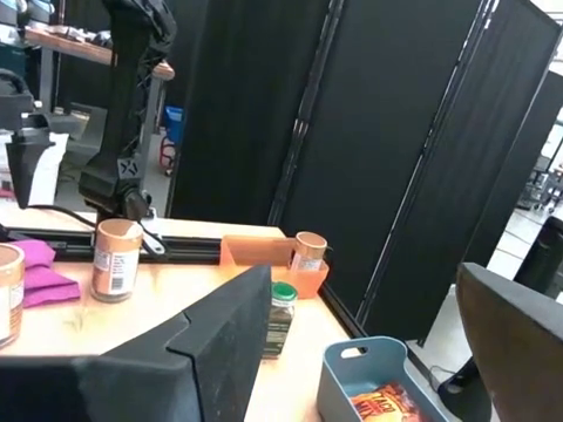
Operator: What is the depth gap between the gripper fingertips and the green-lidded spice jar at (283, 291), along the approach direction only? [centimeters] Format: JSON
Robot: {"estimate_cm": 36}
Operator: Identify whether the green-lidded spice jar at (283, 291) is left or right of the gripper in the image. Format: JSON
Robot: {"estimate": "left"}
